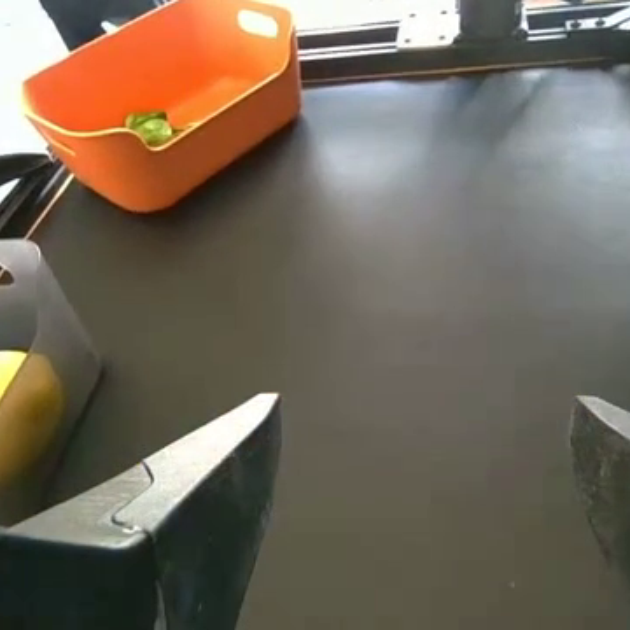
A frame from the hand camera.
Measured along the approach axis, the fingertips are short of the yellow lemon at x=7, y=391 by 132 mm.
